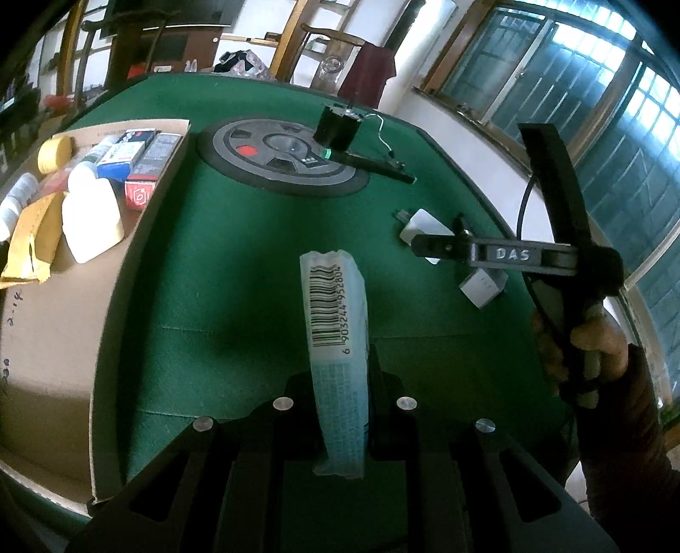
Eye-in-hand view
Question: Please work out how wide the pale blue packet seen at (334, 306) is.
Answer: 0.7 in.

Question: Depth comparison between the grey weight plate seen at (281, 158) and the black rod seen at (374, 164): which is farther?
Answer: The black rod.

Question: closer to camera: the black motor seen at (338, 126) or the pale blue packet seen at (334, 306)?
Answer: The pale blue packet.

